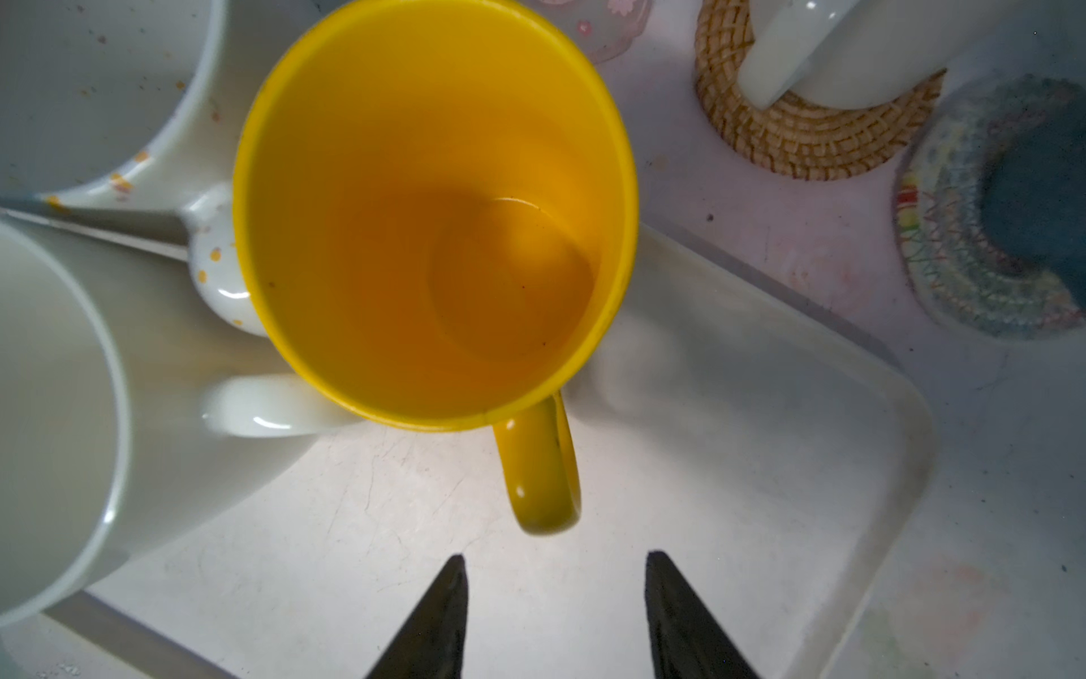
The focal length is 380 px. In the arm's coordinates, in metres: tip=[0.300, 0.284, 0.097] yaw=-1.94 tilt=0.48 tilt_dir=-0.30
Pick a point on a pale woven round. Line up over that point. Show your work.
Pale woven round: at (805, 140)
Spot straight below the gripper: (556, 472)
Offset right in the picture ~ 0.107 m
Offset up in the picture ~ 0.139 m
Picture right, in the arm's axes = (cos(yaw), sin(yaw)) = (cos(-1.94), sin(-1.94)) = (-0.361, -0.933)
Picture up, in the arm's axes = (-sin(yaw), cos(yaw)) = (0.933, -0.361)
Move = offset right * picture right + offset up * picture up = 0.107 * (-0.361, -0.933) + 0.139 * (0.933, -0.361) = (0.091, -0.150) m
Goal = tip + move = (0.300, 0.284) + (0.091, -0.150) = (0.391, 0.134) m
Distance to move = sqrt(0.091**2 + (-0.150)**2) = 0.175 m
Already lined up (within 0.02 m)? 0.175 >= 0.02, so no
